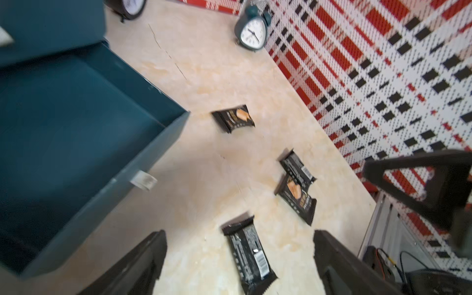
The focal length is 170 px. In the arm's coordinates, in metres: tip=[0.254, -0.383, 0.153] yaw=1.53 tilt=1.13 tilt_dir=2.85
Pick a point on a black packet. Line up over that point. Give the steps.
Black packet: pixel (233, 118)
Going straight down, the gripper lands at: (183, 253)
Error right in the picture ≈ 0.052 m
Error up in the picture ≈ 0.208 m
Picture right, in the arm's axes = (cos(yaw), sin(yaw)) = (cos(1.53), sin(1.53)) = (0.041, 0.999)
Picture up, in the arm's axes = (-sin(yaw), cos(yaw)) = (-0.999, 0.041)
Move = error right * picture right + error up * picture up = 0.052 * (0.041, 0.999) + 0.208 * (-0.999, 0.041) = (-0.206, 0.060) m
Goal = tip + move = (0.254, -0.383) + (-0.206, 0.060) = (0.048, -0.323) m
Length of the move = sqrt((-0.206)^2 + 0.060^2) = 0.215 m
Lined up to begin with (within 0.02 m)? 0.215 >= 0.02, so no
